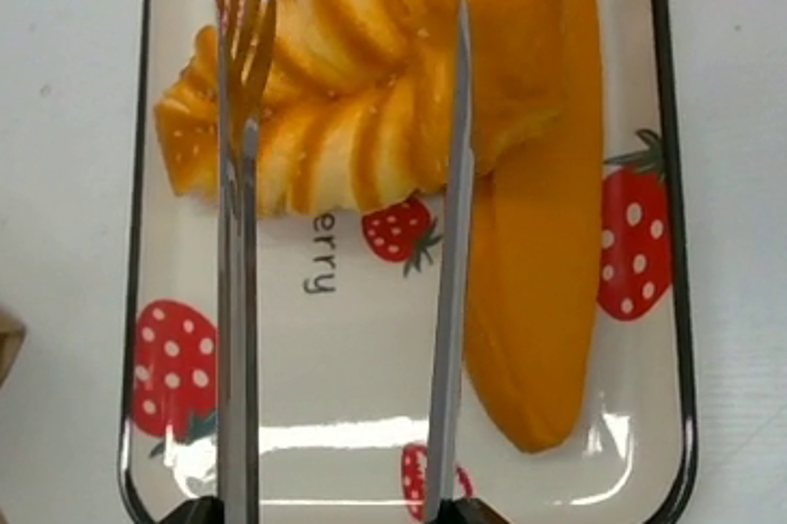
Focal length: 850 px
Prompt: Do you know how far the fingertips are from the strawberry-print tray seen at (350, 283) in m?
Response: 0.263 m

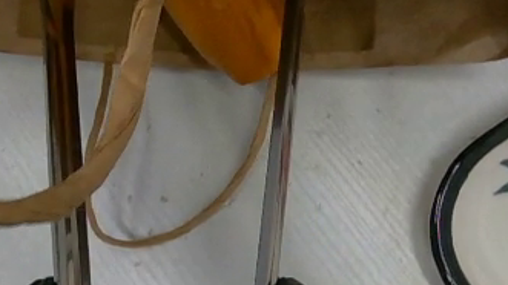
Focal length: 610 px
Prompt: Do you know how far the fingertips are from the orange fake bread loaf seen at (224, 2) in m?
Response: 0.111 m

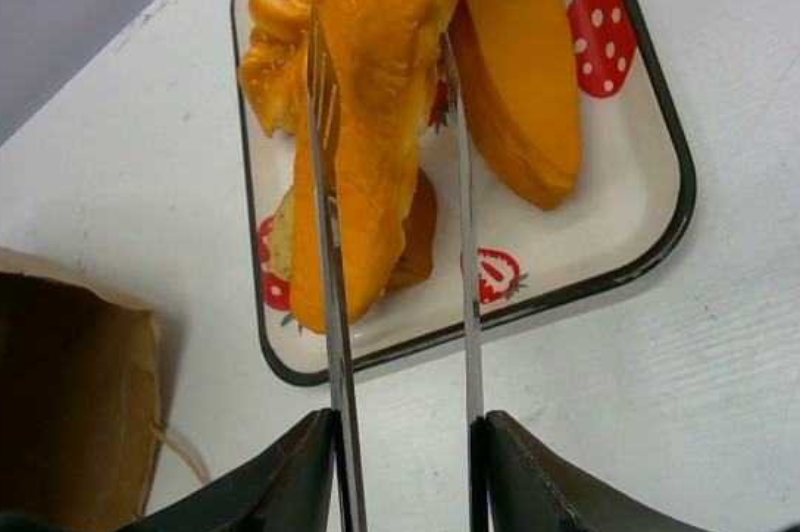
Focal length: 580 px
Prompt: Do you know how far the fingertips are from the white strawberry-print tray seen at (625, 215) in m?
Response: 0.176 m

